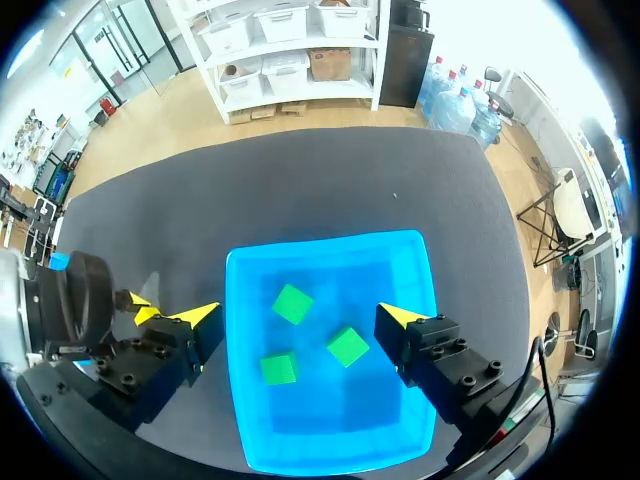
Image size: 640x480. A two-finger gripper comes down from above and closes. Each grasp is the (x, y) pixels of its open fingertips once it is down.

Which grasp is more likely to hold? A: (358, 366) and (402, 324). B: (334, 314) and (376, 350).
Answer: B

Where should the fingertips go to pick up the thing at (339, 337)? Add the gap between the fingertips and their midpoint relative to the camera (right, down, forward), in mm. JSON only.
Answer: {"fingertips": [[326, 357], [364, 326]], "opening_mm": 51, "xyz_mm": [39, 111, 193]}

